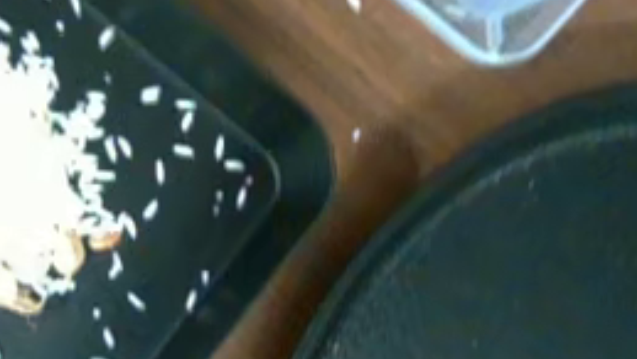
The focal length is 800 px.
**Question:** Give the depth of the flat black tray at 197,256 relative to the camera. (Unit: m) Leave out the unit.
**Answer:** 0.285

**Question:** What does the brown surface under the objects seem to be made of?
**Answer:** Wood

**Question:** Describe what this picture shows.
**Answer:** A blurry close view of a wooden surface holding a dark square-cornered tray with scattered white rice-like grains, a large dark round object, and the corner of a clear plastic container.

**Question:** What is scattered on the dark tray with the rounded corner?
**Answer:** White rice-like grains

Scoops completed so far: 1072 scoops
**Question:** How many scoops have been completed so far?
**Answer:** So far, 1072 scoops have been completed.

